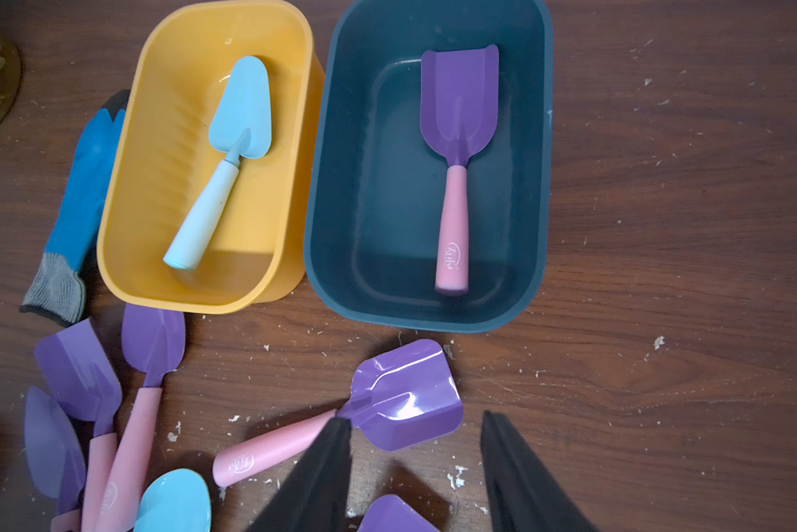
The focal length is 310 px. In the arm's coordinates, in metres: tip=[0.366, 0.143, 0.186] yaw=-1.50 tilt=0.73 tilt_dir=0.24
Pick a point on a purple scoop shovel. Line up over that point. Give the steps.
Purple scoop shovel: at (404, 396)
Where the gripper would land: (432, 381)
Offset right in the image ≈ -0.022 m
Offset up in the image ≈ -0.011 m
Image right, in the arm's axes = (cos(yaw), sin(yaw)) = (cos(-1.50), sin(-1.50)) = (0.071, -0.997)
Image up, in the arm's axes = (-sin(yaw), cos(yaw)) = (0.997, 0.071)
Move = offset right × image right + offset up × image up = -0.022 × (0.071, -0.997) + (-0.011) × (0.997, 0.071) = (-0.013, 0.021) m
Target = tip + move = (0.366, 0.143) + (-0.013, 0.021) = (0.353, 0.164) m
Length of the move = √((-0.013)² + 0.021²) = 0.025 m
Lined up to begin with (within 0.02 m)? 0.025 ≥ 0.02, so no
